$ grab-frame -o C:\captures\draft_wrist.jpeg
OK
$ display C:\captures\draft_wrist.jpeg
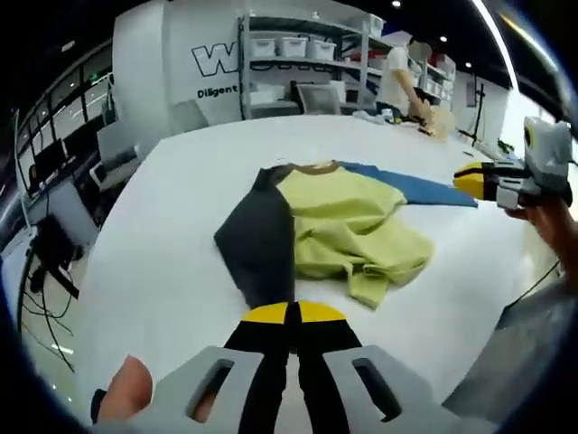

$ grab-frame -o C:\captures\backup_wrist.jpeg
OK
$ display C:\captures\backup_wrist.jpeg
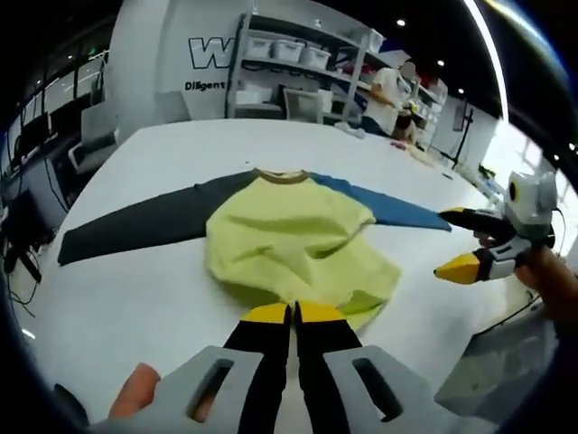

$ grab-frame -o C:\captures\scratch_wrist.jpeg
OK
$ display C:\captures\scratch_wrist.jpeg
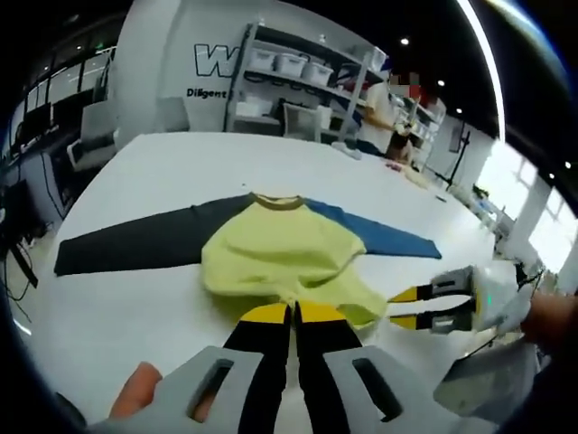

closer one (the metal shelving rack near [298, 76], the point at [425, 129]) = The metal shelving rack near [298, 76]
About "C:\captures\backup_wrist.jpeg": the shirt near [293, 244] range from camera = 9 inches
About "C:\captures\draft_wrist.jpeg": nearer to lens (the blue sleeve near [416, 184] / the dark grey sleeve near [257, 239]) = The dark grey sleeve
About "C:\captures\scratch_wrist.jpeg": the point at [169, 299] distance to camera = 7 inches
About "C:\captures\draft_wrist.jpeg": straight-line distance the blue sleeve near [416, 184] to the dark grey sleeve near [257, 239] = 16 inches
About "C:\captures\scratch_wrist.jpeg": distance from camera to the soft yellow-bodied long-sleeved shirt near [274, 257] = 11 inches
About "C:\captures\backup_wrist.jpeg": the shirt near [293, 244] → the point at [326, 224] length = 3 inches
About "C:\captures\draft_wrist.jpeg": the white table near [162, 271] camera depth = 9 inches
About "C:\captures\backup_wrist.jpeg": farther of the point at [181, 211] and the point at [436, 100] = The point at [436, 100]
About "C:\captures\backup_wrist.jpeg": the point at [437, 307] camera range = 8 inches
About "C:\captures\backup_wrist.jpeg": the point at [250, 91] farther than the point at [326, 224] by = 54 inches
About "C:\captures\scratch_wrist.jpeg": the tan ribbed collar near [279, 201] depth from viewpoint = 17 inches
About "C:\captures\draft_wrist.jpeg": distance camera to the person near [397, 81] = 41 inches
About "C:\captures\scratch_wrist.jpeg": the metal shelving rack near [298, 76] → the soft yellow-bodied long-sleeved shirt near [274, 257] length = 82 inches
